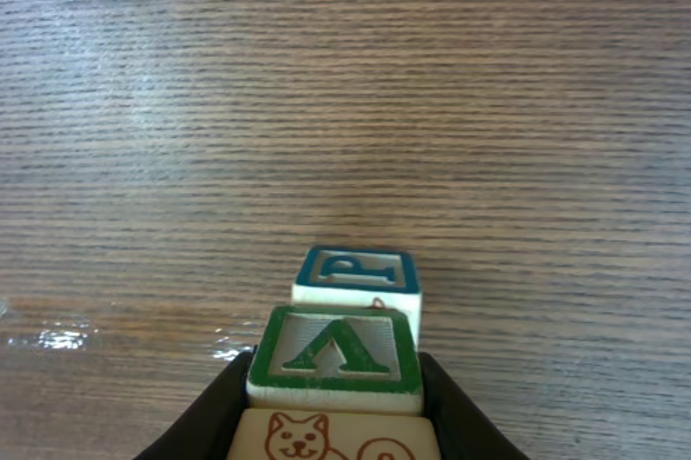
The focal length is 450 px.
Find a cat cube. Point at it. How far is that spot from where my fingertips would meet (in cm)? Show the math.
Where the fingertips would meet: pixel (333, 374), depth ≈ 9.5 cm
Cat cube: pixel (336, 358), depth ≈ 8.4 cm
Forward = object depth - fingertip depth = 8.4 - 9.5 = -1.1 cm
Right of the fingertips ≈ 0.1 cm
Down from the fingertips ≈ -0.7 cm
Total distance = √(forward² + right² + down²) = √((-1.1)² + 0.1² + (-0.7)²) = 1.3 cm
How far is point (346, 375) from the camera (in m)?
0.08
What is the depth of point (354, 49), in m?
0.12
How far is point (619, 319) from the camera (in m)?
0.13
